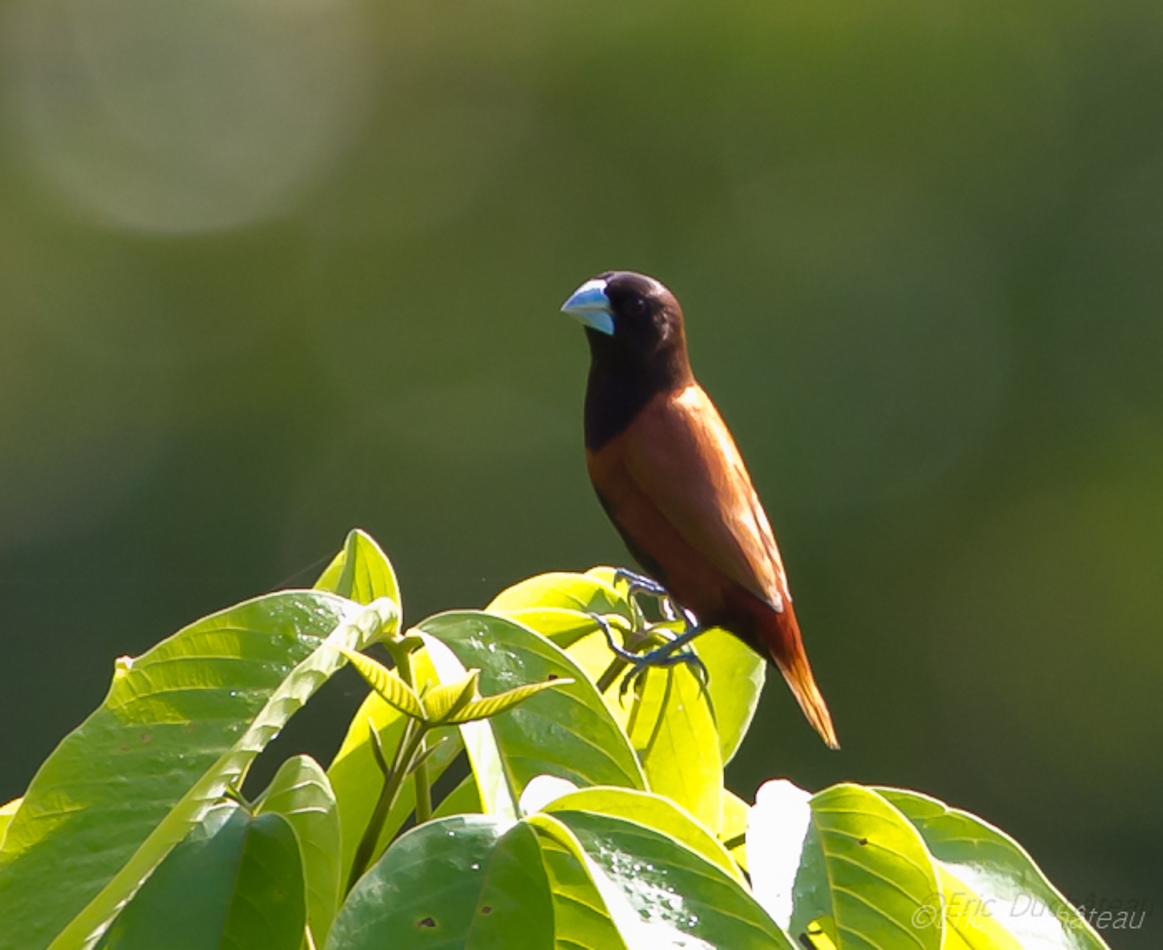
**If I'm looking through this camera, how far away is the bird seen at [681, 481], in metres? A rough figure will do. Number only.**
0.41

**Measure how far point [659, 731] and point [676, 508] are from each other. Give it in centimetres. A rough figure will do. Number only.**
10

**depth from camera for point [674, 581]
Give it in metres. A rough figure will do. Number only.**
0.41

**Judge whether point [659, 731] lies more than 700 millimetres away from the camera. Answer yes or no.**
No

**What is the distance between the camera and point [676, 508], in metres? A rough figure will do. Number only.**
0.41

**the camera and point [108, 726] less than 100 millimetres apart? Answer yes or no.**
No

